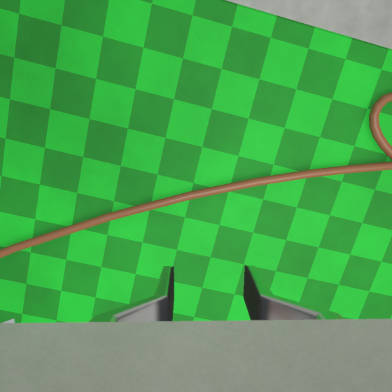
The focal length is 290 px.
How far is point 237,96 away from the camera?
0.213 meters

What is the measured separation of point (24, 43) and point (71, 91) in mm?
43

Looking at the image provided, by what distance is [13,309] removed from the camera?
24.3 centimetres

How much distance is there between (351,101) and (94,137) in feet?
0.636

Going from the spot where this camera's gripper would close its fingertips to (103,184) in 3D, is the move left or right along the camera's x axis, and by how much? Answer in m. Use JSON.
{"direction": "left", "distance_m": 0.077}

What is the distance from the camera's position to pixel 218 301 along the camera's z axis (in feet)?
0.814

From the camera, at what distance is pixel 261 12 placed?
0.201 meters

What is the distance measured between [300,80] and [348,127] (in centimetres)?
5.2

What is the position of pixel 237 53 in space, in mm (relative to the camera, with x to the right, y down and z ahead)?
(30, -101, 206)

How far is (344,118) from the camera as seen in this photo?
218mm

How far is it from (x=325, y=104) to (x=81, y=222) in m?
0.205

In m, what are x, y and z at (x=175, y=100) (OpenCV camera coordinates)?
(-0.015, -0.070, 0.212)

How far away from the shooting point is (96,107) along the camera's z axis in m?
0.211

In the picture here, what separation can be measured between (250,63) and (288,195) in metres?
0.103

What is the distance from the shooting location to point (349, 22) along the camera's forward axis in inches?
31.46

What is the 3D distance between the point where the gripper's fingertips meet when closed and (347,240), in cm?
15.9

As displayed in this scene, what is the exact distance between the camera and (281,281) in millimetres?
246

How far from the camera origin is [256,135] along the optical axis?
0.719 ft

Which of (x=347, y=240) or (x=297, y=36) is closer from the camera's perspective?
(x=297, y=36)

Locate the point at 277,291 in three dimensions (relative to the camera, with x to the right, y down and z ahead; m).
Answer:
(0.070, 0.082, 0.248)

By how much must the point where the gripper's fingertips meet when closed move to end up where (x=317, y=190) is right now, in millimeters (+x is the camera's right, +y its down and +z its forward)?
(90, -44, 96)

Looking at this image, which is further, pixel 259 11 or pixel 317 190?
pixel 317 190

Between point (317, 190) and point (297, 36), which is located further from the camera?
point (317, 190)

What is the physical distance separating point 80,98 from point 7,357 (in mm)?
189
